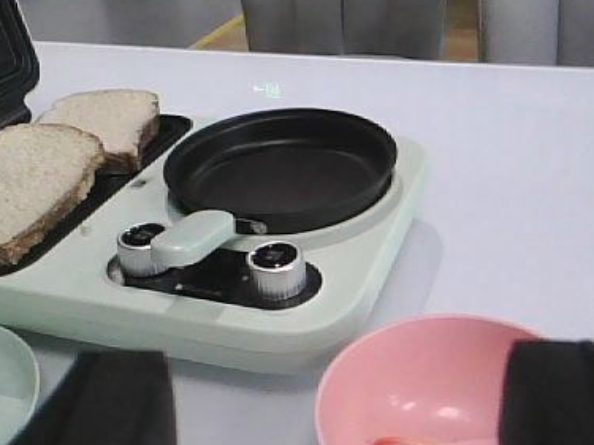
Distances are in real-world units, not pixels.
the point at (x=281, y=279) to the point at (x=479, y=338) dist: 0.109 m
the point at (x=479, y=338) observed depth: 0.403 m
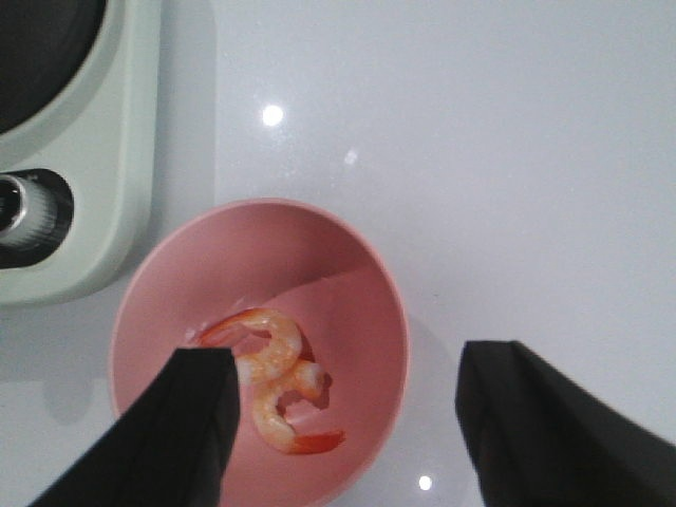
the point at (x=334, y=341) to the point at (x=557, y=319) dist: 0.110 m
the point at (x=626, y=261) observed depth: 0.256 m
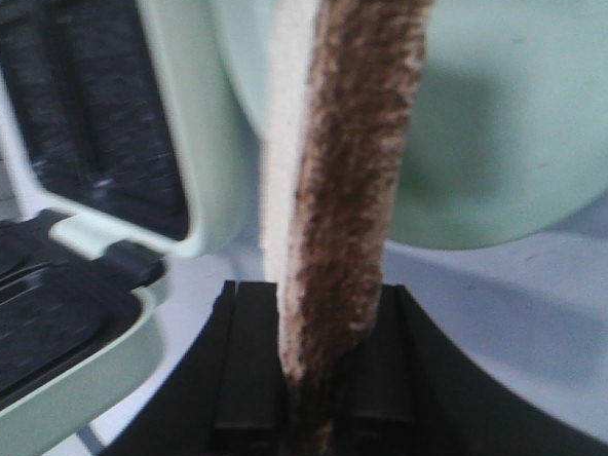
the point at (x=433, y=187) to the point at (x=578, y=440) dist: 0.131 m
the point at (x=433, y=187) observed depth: 0.191 m
